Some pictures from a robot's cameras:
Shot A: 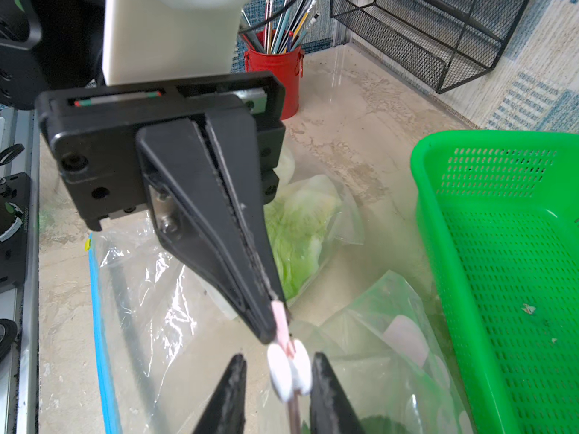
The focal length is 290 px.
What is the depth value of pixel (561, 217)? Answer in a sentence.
Pixel (561, 217) sits 41.3 centimetres from the camera.
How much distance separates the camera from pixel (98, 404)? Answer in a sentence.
Measured from the camera, pixel (98, 404) is 27.9 centimetres away.
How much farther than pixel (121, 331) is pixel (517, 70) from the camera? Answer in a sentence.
Relative to pixel (121, 331), pixel (517, 70) is further back by 16.4 centimetres.
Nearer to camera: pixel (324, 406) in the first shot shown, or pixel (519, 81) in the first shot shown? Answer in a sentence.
Depth-wise, of pixel (324, 406) in the first shot shown and pixel (519, 81) in the first shot shown, the nearer is pixel (324, 406) in the first shot shown.
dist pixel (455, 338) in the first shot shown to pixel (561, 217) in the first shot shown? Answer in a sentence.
Between pixel (455, 338) in the first shot shown and pixel (561, 217) in the first shot shown, the distance is 26.4 centimetres.
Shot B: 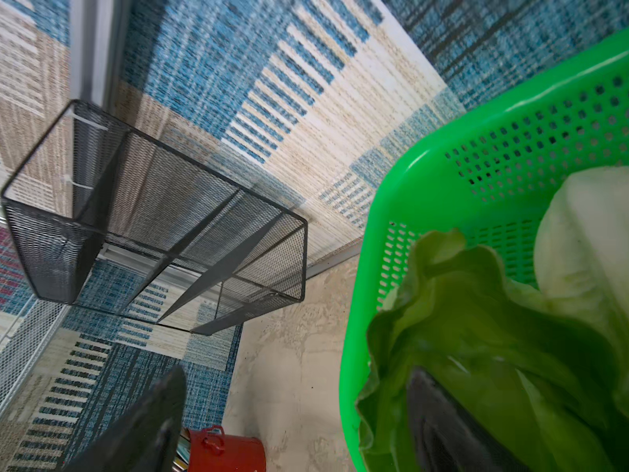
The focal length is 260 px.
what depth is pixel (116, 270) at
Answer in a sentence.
Pixel (116, 270) is at a depth of 57.5 centimetres.
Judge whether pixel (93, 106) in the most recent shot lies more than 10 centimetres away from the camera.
yes
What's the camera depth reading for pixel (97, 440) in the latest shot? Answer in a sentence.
The depth at pixel (97, 440) in the latest shot is 6.0 centimetres.
